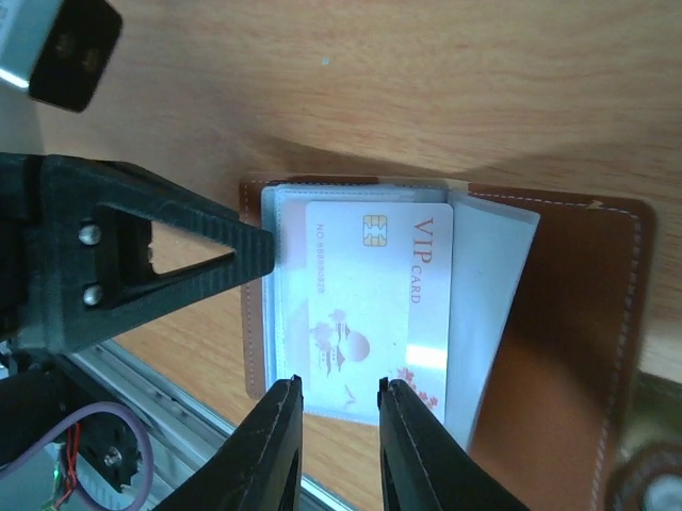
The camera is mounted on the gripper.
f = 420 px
Relative to the camera, where is the white VIP card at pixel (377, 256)? Axes are x right, y down, z forward; units are cm. 1.4, 0.1, 15.3
